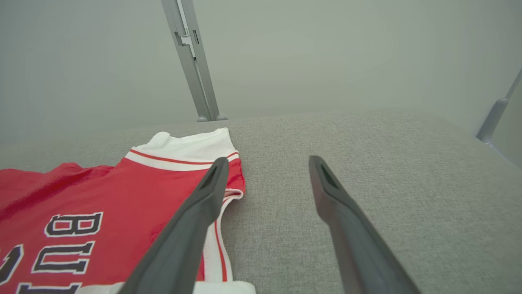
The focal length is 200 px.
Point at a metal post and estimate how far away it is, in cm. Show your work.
Pixel: (192, 61)
Edge pixels: (181, 63), (205, 56)
Span in the image = sqrt((205 - 181)**2 + (63 - 56)**2) = 25 px
Real span ~ 7.7 cm
Distance from the camera = focal length * real span / span in the image = 200 * 7.7 / 25 = 61.6 cm
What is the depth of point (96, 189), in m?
0.230
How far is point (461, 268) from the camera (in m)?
0.146
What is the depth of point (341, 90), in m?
0.638
